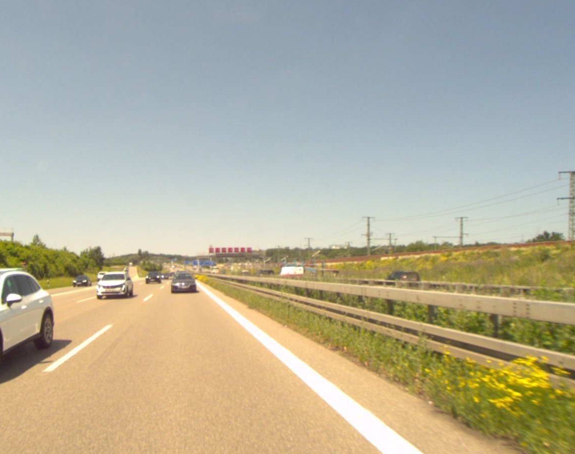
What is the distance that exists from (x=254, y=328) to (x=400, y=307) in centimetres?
598

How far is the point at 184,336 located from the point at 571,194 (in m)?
64.4

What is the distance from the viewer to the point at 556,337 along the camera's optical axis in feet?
15.3

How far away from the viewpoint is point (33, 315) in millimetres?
7646

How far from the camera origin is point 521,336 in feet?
16.8

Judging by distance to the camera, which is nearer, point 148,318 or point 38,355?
point 38,355

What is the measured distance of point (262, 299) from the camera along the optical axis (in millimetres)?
17200

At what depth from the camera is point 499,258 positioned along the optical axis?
48.9 metres

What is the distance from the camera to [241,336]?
11.0 metres

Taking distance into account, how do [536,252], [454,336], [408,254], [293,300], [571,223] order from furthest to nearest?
[408,254], [571,223], [536,252], [293,300], [454,336]

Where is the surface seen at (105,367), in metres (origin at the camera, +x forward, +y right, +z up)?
(7.26, -3.17, -2.43)

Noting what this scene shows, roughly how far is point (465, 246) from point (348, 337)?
58.6m

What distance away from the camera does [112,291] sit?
81.5 ft

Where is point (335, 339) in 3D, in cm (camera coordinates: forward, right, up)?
(849, 77, -205)

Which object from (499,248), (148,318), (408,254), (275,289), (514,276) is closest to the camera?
(148,318)

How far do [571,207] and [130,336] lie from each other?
65165 millimetres

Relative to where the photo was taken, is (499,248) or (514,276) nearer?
(514,276)

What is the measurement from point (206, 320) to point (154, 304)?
7.82 meters

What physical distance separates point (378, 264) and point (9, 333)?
7350cm

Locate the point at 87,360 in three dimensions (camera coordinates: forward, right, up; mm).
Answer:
(7784, -3755, -2488)

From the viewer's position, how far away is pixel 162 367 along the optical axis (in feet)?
24.0

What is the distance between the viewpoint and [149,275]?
58.4 meters

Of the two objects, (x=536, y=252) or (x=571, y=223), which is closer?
(x=536, y=252)
